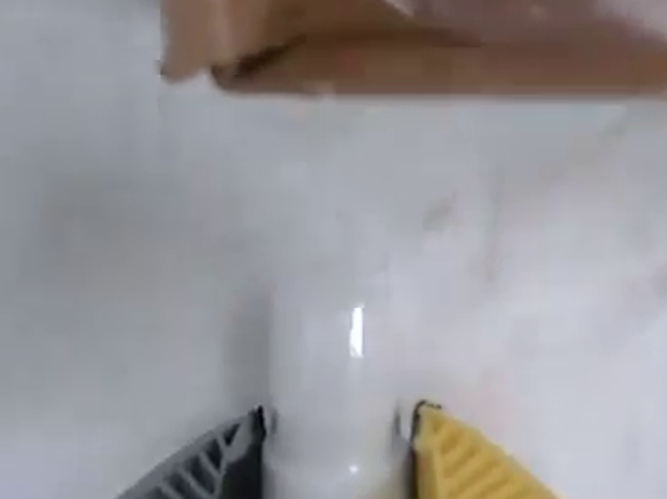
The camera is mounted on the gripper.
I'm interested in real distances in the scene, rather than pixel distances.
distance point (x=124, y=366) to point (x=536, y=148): 7.1 centimetres
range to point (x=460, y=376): 12.9 centimetres
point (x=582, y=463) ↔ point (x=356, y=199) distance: 5.8 centimetres
